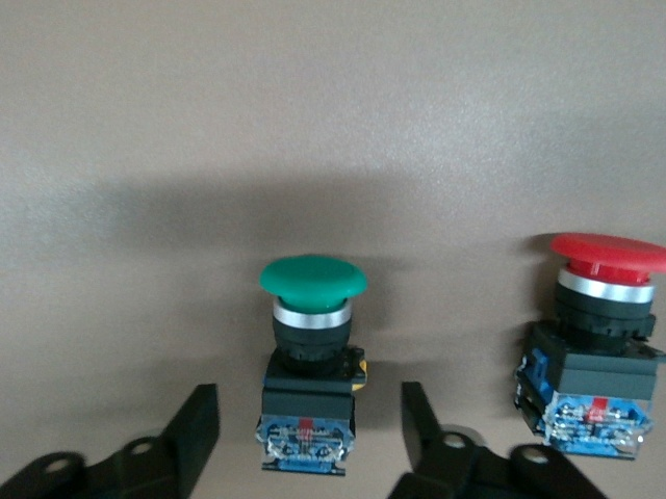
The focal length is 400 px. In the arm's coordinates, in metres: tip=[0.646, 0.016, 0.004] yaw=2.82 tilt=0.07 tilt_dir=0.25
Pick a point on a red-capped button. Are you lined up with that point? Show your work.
Red-capped button: at (597, 333)
Spot straight below the gripper: (308, 397)
Gap right in the picture: about 0.103 m
Gap up in the picture: about 0.033 m
Picture right, in the arm's axes = (cos(yaw), sin(yaw)) = (cos(2.82), sin(2.82)) = (-0.949, 0.316)
Picture up, in the arm's axes = (-sin(yaw), cos(yaw)) = (-0.316, -0.949)
Move = gap right * picture right + gap up * picture up = 0.103 * (-0.949, 0.316) + 0.033 * (-0.316, -0.949) = (-0.108, 0.001) m
Goal = tip + move = (0.646, 0.016) + (-0.108, 0.001) = (0.538, 0.017) m
Distance to move = sqrt((-0.108)^2 + 0.001^2) = 0.108 m
Lined up (within 0.02 m)? 0.108 >= 0.02, so no
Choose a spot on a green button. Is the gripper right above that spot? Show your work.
Green button: at (312, 360)
Spot straight below the gripper: (308, 397)
Gap right in the picture: about 0.004 m
Gap up in the picture: about 0.023 m
Picture right, in the arm's axes = (cos(yaw), sin(yaw)) = (cos(2.82), sin(2.82)) = (-0.949, 0.316)
Picture up, in the arm's axes = (-sin(yaw), cos(yaw)) = (-0.316, -0.949)
Move = gap right * picture right + gap up * picture up = 0.004 * (-0.949, 0.316) + 0.023 * (-0.316, -0.949) = (-0.011, -0.021) m
Goal = tip + move = (0.646, 0.016) + (-0.011, -0.021) = (0.635, -0.005) m
Distance to move = sqrt((-0.011)^2 + (-0.021)^2) = 0.024 m
Lined up (within 0.02 m)? 0.024 >= 0.02, so no
